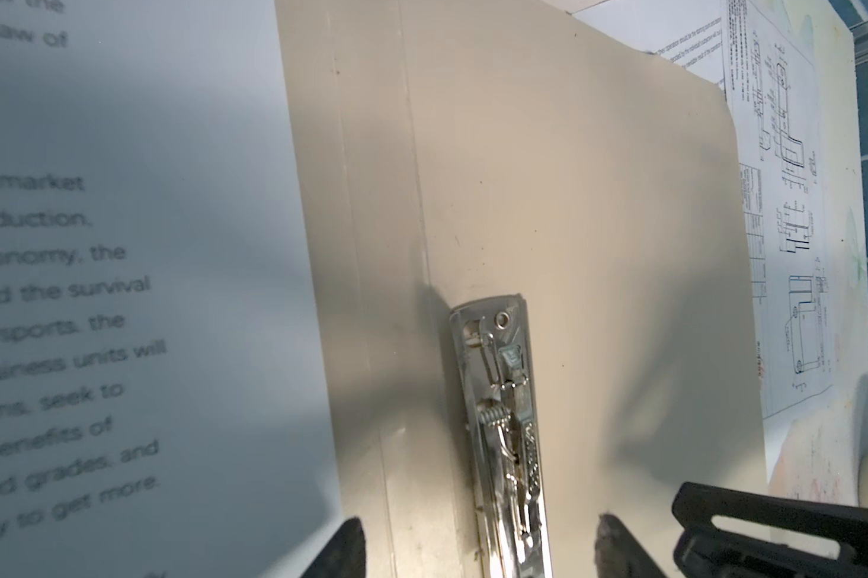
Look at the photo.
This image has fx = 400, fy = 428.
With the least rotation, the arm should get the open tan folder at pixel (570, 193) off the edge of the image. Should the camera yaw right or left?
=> Left
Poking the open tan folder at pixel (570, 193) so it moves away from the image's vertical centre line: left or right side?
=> Left
